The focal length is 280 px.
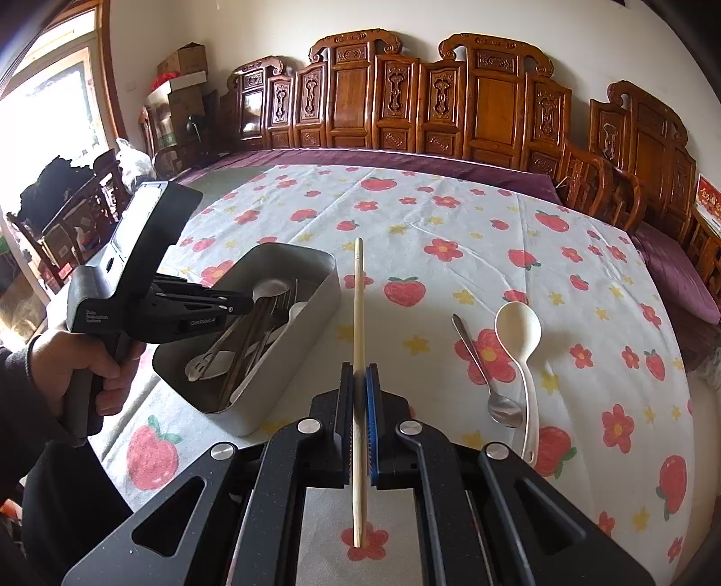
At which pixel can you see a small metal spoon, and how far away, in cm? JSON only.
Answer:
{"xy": [478, 361], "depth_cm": 25.2}

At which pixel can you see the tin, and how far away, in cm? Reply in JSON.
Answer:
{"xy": [289, 361], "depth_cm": 24.1}

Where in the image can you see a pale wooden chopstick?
(358,307)

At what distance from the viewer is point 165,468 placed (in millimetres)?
184

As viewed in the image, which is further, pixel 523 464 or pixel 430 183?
pixel 430 183

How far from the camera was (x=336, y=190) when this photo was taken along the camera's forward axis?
0.559 m

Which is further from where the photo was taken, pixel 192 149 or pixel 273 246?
pixel 192 149

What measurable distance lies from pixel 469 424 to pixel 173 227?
0.270 m

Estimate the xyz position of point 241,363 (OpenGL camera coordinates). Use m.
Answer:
(-0.120, -0.061, -0.263)

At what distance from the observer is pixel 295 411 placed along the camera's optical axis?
9.13 inches

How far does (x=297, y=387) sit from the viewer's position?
0.819ft

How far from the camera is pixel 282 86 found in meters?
1.211

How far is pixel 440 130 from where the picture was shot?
3.387ft

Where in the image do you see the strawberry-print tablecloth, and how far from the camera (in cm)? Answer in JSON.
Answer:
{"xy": [451, 217], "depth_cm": 45.2}

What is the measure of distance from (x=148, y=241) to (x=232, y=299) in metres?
0.118

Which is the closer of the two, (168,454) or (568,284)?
(168,454)

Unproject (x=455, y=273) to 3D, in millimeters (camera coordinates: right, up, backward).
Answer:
(126, 40, -345)

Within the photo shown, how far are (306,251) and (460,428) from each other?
24.8 centimetres

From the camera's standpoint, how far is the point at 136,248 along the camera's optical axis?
0.408ft

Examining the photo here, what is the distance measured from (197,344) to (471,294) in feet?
1.062

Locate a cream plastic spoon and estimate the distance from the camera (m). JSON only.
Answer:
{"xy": [518, 329], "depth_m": 0.255}

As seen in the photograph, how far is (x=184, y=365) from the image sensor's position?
0.245 metres
